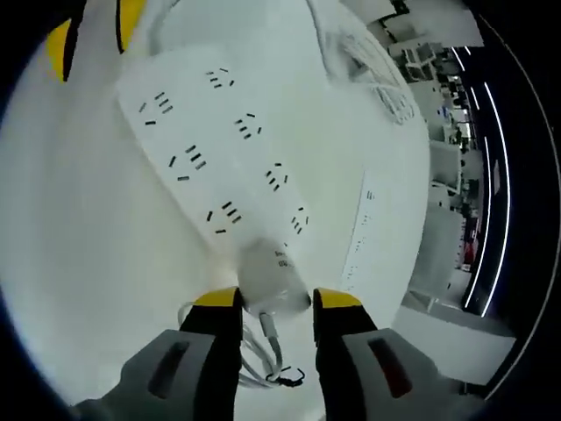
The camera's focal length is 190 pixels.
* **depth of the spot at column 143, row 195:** 11 cm.
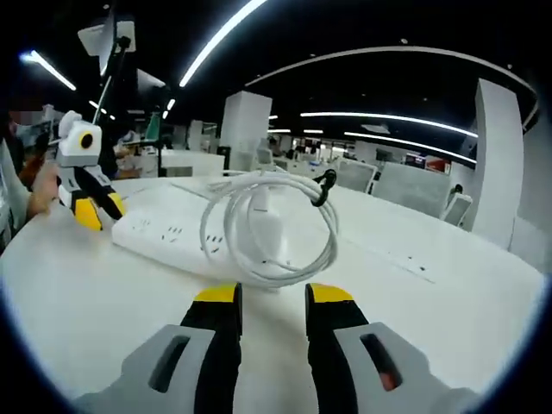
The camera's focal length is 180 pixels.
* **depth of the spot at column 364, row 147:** 422 cm.
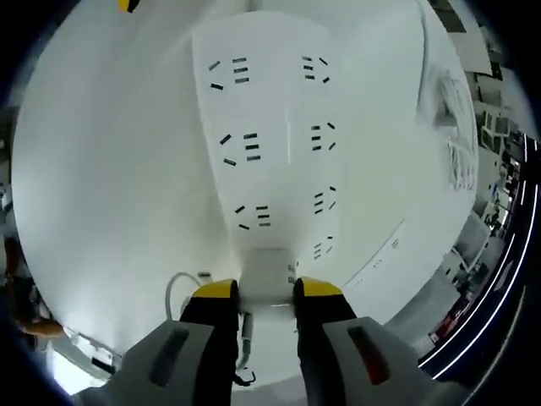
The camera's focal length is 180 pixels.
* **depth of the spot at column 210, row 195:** 13 cm.
